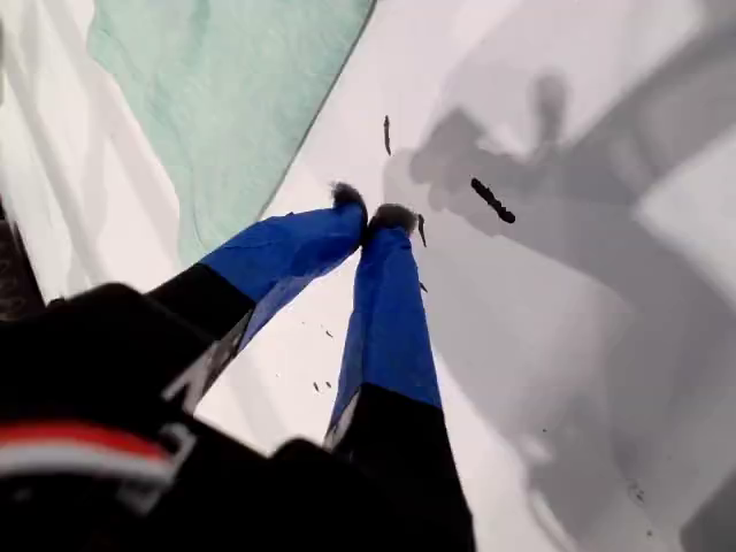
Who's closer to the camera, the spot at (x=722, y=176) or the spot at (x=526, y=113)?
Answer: The spot at (x=722, y=176).
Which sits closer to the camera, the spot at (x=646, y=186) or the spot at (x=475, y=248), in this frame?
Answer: The spot at (x=646, y=186).
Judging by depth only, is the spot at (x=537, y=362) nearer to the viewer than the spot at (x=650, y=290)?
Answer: No.
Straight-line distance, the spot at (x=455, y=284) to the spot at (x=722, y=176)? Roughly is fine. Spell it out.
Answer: Seven centimetres.
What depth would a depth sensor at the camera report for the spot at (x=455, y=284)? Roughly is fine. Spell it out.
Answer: Seventeen centimetres.
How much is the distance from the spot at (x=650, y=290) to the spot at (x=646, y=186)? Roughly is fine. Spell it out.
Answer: Two centimetres.
